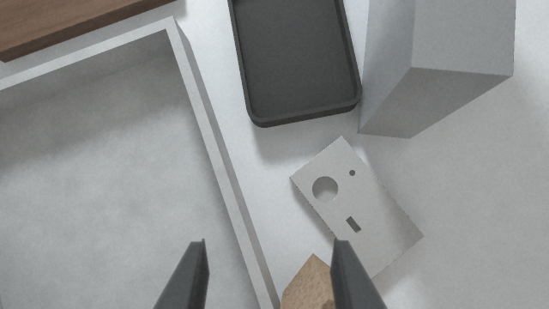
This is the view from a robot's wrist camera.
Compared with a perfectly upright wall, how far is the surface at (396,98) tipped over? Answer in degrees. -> 0 degrees
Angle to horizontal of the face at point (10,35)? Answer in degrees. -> 0 degrees
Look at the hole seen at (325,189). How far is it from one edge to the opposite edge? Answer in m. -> 0.02 meters
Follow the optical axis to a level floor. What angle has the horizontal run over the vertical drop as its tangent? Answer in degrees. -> 8 degrees
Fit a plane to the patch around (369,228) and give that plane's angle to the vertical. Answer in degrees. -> 90 degrees
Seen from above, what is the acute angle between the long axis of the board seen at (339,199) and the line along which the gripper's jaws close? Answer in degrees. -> 53 degrees
